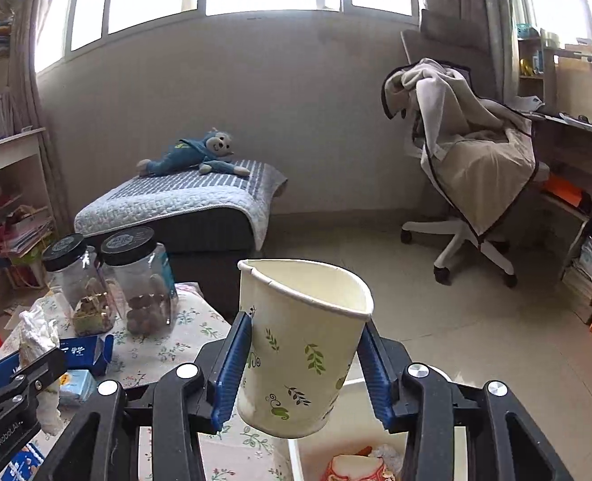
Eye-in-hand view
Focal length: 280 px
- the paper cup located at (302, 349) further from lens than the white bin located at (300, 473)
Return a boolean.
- False
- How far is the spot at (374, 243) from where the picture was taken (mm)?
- 1216 mm.
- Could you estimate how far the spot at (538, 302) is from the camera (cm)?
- 75.1 cm.
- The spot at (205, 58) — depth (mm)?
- 959 mm.
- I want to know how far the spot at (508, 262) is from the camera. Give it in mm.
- 854 mm.
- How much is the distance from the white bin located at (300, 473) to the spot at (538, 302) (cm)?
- 109.0 cm.
